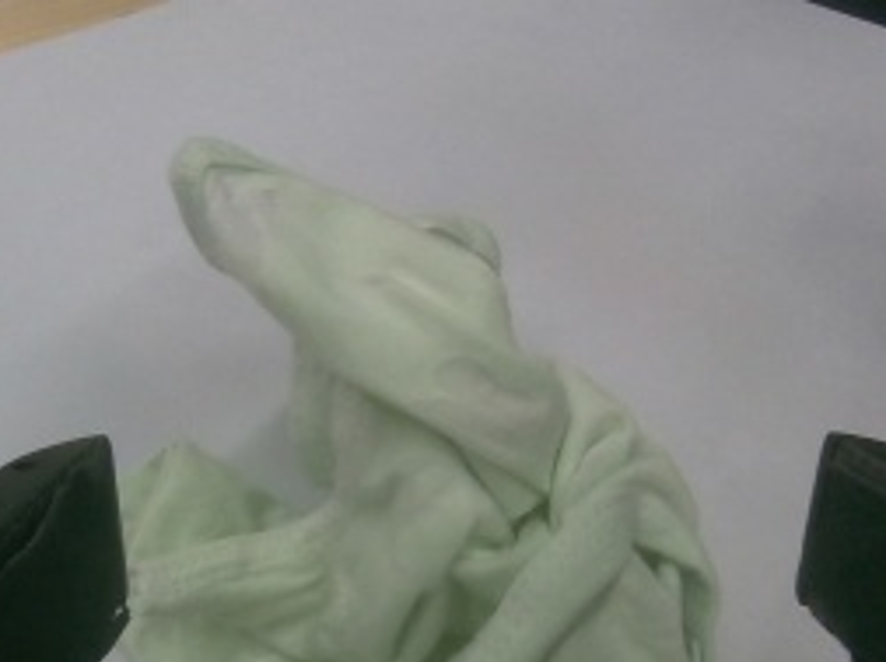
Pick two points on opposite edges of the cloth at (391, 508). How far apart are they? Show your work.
Actual size ≈ 12.0 cm
Edges: (146, 469), (710, 560)
Apparent size = sqrt((710 - 146)^2 + (560 - 469)^2) = 571 px
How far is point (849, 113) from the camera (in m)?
0.320
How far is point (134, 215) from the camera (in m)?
0.243
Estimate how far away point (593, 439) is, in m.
0.141
